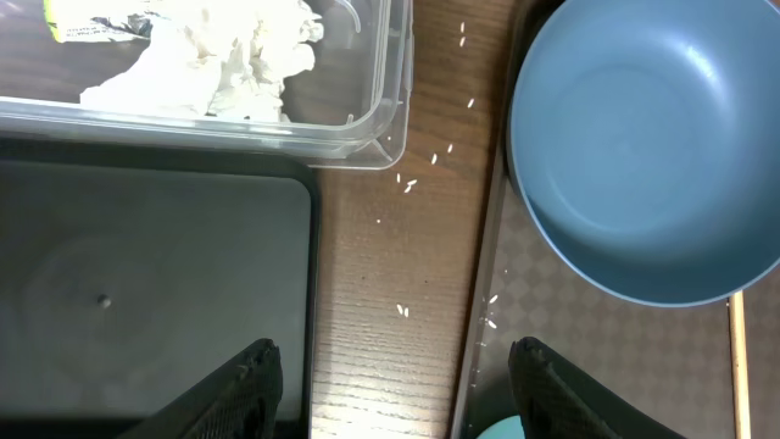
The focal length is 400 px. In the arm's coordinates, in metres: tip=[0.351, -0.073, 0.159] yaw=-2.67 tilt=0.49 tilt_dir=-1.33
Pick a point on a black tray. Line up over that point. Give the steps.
Black tray: pixel (172, 232)
Where the gripper would land: (360, 276)
Offset right in the image ~ -0.118 m
Offset up in the image ~ 0.028 m
Image right, in the arm's axes = (cos(yaw), sin(yaw)) = (cos(-2.67), sin(-2.67)) = (-0.891, -0.454)
Image up, in the arm's axes = (-sin(yaw), cos(yaw)) = (0.454, -0.891)
Move = offset right * image right + offset up * image up = -0.118 * (-0.891, -0.454) + 0.028 * (0.454, -0.891) = (0.118, 0.029) m
Target = tip + move = (0.351, -0.073) + (0.118, 0.029) = (0.469, -0.044) m
Length of the move = sqrt(0.118**2 + 0.029**2) = 0.122 m
Lined up already (within 0.02 m)? 0.122 >= 0.02, so no
